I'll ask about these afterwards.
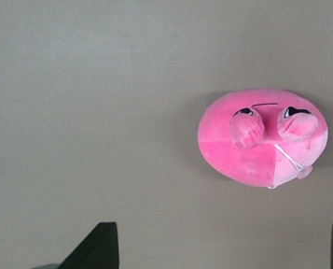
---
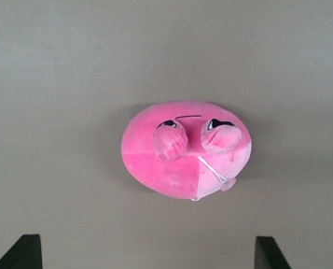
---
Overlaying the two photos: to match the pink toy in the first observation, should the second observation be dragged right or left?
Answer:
right
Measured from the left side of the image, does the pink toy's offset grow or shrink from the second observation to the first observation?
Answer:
grow
